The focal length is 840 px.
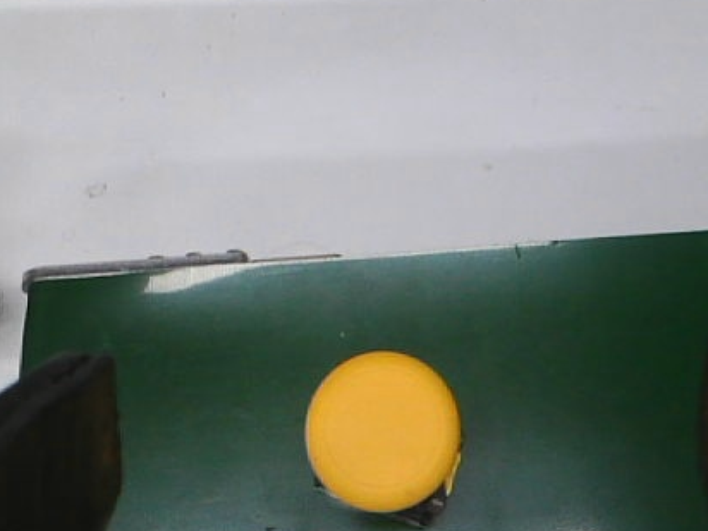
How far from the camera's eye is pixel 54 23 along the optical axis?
0.426 metres

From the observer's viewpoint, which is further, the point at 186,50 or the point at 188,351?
the point at 186,50

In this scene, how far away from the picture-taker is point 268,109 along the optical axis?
402 mm

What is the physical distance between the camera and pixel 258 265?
0.990ft

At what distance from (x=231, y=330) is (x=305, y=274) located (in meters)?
0.032

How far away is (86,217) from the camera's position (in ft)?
1.269

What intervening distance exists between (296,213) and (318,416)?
188 mm

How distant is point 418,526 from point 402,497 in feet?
0.270

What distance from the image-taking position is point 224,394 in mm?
289

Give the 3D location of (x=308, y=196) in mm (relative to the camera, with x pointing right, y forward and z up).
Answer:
(-21, 383, 31)

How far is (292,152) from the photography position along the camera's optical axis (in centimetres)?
39.3

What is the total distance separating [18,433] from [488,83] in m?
0.350

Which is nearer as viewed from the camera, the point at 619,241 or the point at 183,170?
the point at 619,241

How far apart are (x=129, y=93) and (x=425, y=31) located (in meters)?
0.147

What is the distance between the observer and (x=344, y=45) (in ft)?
1.356

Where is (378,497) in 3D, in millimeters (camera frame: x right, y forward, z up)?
(6, 195, -52)

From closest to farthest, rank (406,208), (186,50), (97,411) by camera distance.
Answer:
(97,411)
(406,208)
(186,50)

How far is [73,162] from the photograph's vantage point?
1.305ft

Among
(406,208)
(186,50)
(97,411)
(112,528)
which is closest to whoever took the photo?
(97,411)

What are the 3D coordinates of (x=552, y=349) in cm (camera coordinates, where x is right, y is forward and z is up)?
(6.8, 28.6, -2.9)

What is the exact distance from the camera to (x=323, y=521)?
0.898 feet

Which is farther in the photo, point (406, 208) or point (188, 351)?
point (406, 208)

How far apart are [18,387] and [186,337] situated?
0.680 ft
